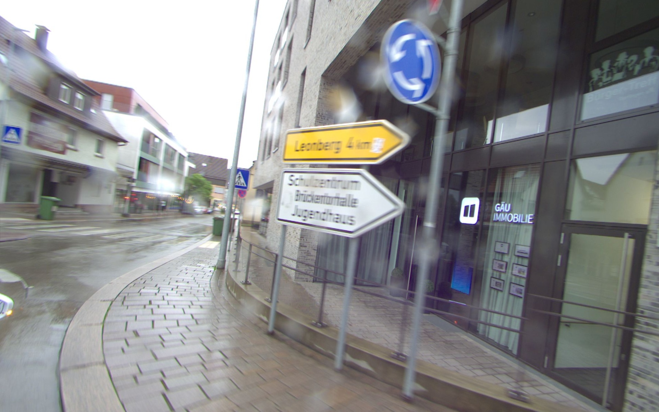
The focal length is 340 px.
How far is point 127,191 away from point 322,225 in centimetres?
3553

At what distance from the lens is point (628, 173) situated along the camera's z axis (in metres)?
5.94

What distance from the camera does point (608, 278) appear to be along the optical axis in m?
6.12

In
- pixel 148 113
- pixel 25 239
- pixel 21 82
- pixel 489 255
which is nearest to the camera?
pixel 489 255

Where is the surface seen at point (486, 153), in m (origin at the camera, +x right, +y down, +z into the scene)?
(3.49, -1.34, 7.60)

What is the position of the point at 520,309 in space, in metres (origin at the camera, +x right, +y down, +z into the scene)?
(3.70, 1.76, 6.61)

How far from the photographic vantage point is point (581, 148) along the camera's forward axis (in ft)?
18.2

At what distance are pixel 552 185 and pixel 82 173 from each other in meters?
26.3

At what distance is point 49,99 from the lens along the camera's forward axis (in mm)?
19287

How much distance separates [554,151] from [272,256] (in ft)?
36.4

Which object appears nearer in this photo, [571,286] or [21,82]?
[571,286]

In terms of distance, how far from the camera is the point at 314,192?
3.73 metres

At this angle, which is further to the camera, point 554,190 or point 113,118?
point 113,118

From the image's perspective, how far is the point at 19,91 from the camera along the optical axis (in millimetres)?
15692

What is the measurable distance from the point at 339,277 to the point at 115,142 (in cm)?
2426

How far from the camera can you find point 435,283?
870 centimetres

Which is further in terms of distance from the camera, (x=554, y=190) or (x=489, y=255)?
(x=489, y=255)

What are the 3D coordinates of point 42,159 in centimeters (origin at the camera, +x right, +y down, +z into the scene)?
(-1404, -263, 1648)

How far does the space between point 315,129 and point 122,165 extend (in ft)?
101

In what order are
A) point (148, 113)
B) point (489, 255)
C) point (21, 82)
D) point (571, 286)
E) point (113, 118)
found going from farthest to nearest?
point (148, 113), point (113, 118), point (21, 82), point (489, 255), point (571, 286)

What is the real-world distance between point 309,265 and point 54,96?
19.7 m

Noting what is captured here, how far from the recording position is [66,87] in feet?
67.4

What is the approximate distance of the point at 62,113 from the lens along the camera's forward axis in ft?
61.8
